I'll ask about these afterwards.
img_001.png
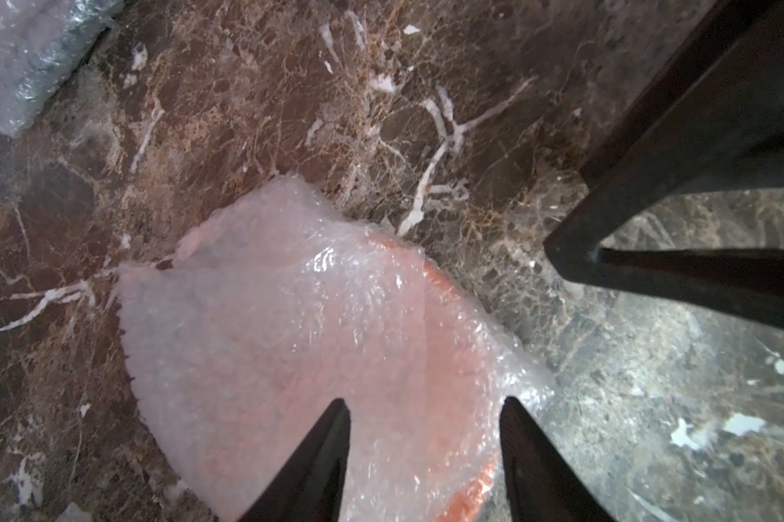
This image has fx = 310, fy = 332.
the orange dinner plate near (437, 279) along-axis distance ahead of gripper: 6 cm.
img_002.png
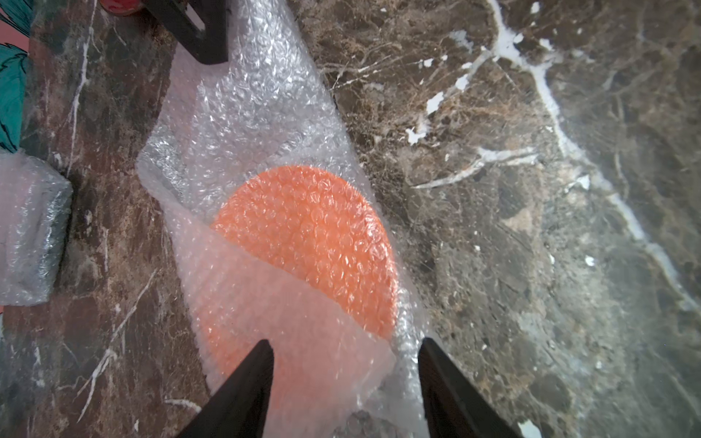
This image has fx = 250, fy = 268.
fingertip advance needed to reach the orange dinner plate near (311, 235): 7 cm.
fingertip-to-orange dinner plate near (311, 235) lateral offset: 2 cm left.
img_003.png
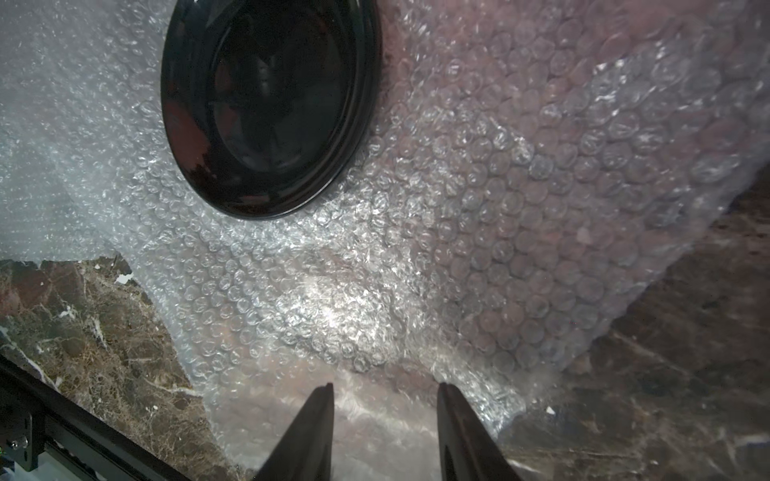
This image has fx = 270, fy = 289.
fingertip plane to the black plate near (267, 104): 11 cm.
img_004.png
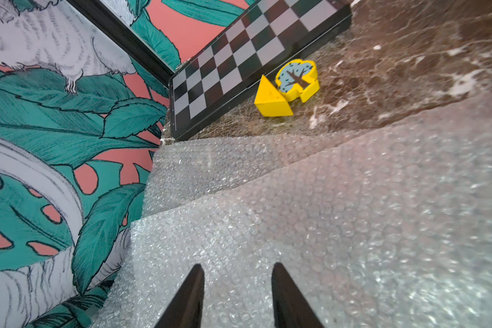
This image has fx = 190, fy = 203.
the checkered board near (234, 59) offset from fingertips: 0 cm left, 9 cm up, 27 cm forward.
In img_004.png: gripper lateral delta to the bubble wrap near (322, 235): 8 cm right.
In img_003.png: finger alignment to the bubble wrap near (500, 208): 6 cm right, 5 cm up.
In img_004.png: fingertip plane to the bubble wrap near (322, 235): 6 cm.
